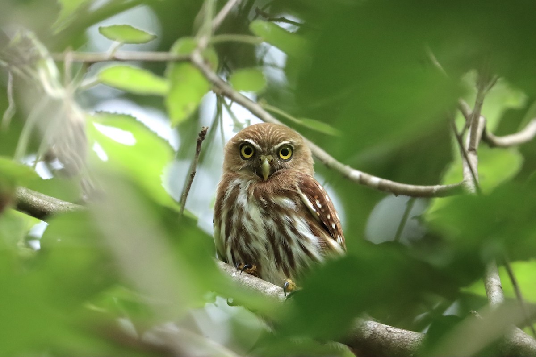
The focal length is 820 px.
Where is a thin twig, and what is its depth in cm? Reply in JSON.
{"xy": [322, 153], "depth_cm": 55.3}
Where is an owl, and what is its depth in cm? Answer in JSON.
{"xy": [273, 206], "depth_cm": 60.4}
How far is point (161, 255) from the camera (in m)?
0.256
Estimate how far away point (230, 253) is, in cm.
60.6
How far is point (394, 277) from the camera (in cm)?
25.2
